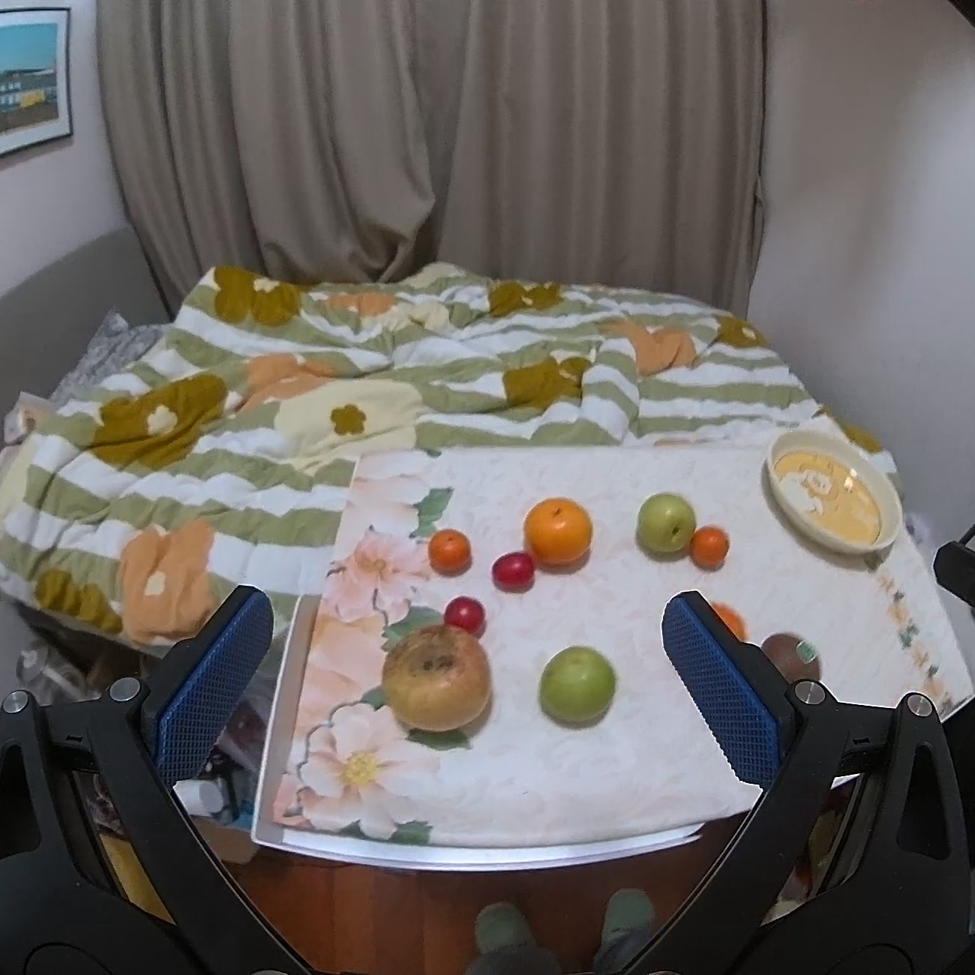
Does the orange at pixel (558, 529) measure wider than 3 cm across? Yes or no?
Yes

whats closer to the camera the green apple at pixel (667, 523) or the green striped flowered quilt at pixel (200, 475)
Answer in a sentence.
Looking at the green apple at pixel (667, 523) and the green striped flowered quilt at pixel (200, 475), the camera sits closer to the green apple.

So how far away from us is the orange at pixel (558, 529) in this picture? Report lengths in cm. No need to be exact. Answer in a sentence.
The camera is separated from the orange at pixel (558, 529) by 37 cm.

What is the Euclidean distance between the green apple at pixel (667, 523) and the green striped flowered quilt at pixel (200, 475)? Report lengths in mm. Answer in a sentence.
The real-world distance between the green apple at pixel (667, 523) and the green striped flowered quilt at pixel (200, 475) is approximately 767 mm.

